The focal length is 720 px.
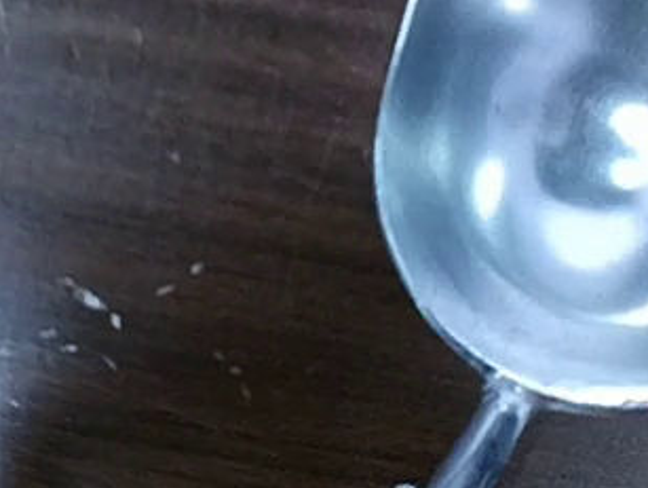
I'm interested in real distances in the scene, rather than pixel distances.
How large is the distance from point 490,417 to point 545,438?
0.037 ft

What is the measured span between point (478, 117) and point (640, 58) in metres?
0.031

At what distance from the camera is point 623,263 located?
109 millimetres

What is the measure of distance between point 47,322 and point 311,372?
0.041 metres

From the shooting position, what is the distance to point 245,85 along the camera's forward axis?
0.102m

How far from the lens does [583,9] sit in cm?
10.4

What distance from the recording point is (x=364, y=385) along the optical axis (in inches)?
4.33

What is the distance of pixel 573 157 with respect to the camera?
107mm

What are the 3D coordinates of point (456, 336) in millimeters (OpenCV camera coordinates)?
(21, 14, 109)

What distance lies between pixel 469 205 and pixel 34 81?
6.8cm

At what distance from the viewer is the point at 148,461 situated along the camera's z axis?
108mm

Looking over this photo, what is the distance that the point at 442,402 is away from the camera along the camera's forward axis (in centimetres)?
11.2

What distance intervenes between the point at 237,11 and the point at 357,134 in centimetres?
2.5

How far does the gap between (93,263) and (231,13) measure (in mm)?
42

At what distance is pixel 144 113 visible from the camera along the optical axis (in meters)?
0.101

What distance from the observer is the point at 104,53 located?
9.9cm

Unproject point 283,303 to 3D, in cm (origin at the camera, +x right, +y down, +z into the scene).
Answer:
(-0.6, 0.9, 10.7)

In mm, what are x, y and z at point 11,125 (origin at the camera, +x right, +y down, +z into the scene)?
(-46, -17, 99)
